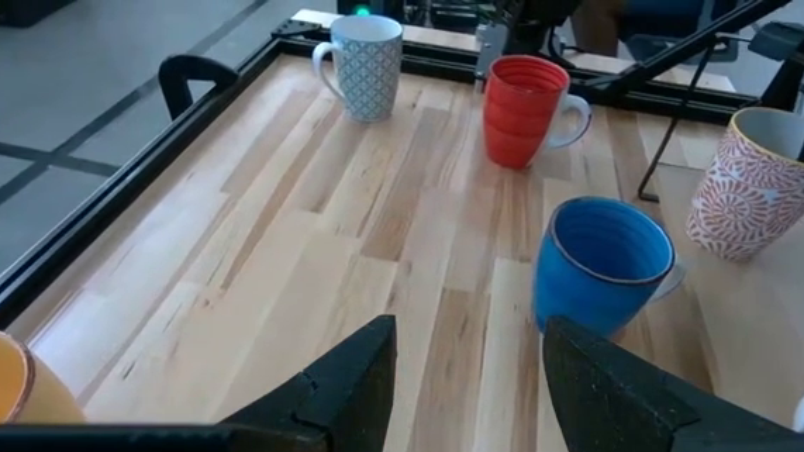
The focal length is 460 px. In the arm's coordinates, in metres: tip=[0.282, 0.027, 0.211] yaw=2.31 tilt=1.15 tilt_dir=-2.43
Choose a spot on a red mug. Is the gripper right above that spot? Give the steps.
Red mug: pixel (524, 109)
Going straight down, the gripper lands: below the image
Gap right in the image ≈ 0.088 m
Gap up in the image ≈ 0.380 m
Image right, in the arm's axes = (cos(yaw), sin(yaw)) = (cos(2.31), sin(2.31)) = (-0.674, 0.739)
Image up, in the arm's axes = (-sin(yaw), cos(yaw)) = (-0.739, -0.674)
Move = gap right * image right + gap up * image up = 0.088 * (-0.674, 0.739) + 0.380 * (-0.739, -0.674) = (-0.340, -0.191) m
Goal = tip + move = (0.282, 0.027) + (-0.340, -0.191) = (-0.058, -0.164) m
Length of the move = sqrt((-0.340)^2 + (-0.191)^2) = 0.390 m
Lined up (within 0.02 m)? 0.390 >= 0.02, so no
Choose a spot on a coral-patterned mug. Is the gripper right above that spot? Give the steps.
Coral-patterned mug: pixel (755, 179)
Going straight down, the gripper lands: below the image
Gap right in the image ≈ 0.240 m
Gap up in the image ≈ 0.226 m
Image right, in the arm's axes = (cos(yaw), sin(yaw)) = (cos(2.31), sin(2.31)) = (-0.674, 0.739)
Image up, in the arm's axes = (-sin(yaw), cos(yaw)) = (-0.739, -0.674)
Move = gap right * image right + gap up * image up = 0.240 * (-0.674, 0.739) + 0.226 * (-0.739, -0.674) = (-0.329, 0.025) m
Goal = tip + move = (0.282, 0.027) + (-0.329, 0.025) = (-0.047, 0.052) m
Length of the move = sqrt((-0.329)^2 + 0.025^2) = 0.330 m
Lined up (within 0.02 m)? 0.330 >= 0.02, so no
